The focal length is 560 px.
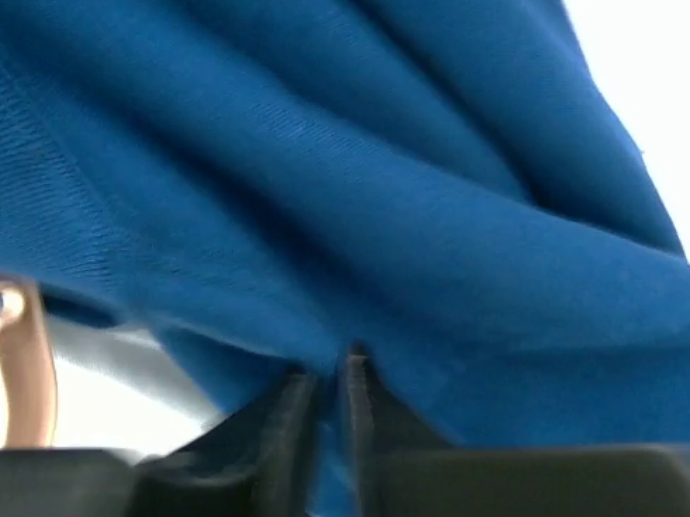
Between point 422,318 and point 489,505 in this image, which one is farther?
point 422,318

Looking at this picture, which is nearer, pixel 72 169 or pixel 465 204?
pixel 72 169

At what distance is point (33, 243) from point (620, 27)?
33.6 cm

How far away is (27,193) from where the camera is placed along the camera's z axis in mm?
108

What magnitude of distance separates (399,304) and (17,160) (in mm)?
89

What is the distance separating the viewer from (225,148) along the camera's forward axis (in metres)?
0.12

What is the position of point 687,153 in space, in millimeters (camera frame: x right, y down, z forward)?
(167, -51, 268)

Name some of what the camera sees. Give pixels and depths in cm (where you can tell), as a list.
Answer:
- hanger (20, 364)
- t-shirt (323, 152): 12.1 cm

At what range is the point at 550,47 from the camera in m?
0.14

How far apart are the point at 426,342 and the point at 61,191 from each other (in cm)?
9.4

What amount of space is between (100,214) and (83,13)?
3.8 centimetres

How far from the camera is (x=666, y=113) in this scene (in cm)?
28.2

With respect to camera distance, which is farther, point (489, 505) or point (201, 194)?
point (201, 194)

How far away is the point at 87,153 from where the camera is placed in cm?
10.9

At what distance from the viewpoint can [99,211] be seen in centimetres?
10.8

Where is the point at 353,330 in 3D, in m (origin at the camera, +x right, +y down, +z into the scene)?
(0.002, 0.018, 0.140)

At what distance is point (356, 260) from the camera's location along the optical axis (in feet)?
0.43

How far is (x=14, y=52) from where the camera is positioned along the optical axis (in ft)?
0.35
